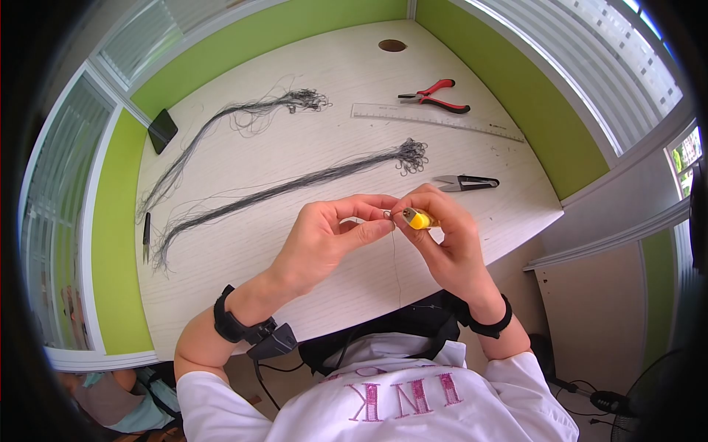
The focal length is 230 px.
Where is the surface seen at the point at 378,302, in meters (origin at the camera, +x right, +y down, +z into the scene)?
(0.018, 0.104, 0.260)

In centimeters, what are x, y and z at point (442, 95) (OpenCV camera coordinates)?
(13.7, -21.4, 33.9)

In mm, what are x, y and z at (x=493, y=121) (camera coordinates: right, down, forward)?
(226, -167, 323)

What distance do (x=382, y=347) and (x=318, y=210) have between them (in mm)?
300

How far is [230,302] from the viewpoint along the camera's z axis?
0.19 m

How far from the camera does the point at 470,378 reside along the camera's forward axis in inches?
7.91

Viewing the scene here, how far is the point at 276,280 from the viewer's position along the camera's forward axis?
0.580 feet

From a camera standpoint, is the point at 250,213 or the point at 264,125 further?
the point at 264,125

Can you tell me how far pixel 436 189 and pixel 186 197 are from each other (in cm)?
39.2

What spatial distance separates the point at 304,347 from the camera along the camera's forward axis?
47.5 cm

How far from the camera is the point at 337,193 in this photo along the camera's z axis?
0.30 meters

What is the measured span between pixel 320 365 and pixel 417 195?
401mm

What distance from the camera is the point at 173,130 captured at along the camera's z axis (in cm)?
35.1

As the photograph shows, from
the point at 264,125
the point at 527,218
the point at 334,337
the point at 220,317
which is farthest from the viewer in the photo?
the point at 334,337

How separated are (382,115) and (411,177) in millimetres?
116

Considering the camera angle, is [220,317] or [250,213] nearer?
[220,317]

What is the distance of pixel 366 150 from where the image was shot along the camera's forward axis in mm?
314

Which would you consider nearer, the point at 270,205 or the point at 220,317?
the point at 220,317

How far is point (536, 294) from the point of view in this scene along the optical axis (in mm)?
839

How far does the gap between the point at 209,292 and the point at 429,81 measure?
1.684 ft

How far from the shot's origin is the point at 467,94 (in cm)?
34.3

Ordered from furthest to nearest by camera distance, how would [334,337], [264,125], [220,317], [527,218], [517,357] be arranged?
[334,337] → [264,125] → [527,218] → [517,357] → [220,317]

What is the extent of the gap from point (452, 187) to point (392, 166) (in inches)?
3.48
